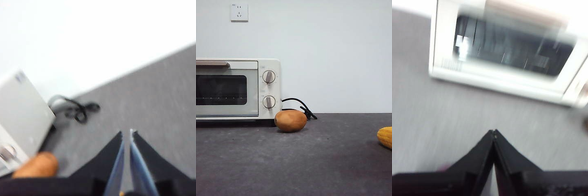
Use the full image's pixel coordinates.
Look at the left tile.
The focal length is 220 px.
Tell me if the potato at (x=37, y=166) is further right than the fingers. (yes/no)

No

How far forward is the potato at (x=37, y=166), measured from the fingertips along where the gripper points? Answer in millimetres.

Roughly 241 mm

